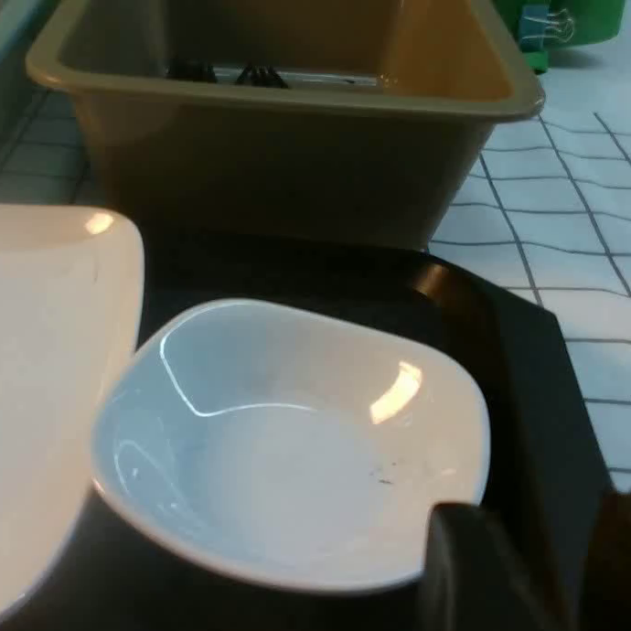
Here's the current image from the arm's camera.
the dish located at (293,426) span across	128 mm
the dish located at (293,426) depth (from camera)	322 mm
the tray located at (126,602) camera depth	259 mm
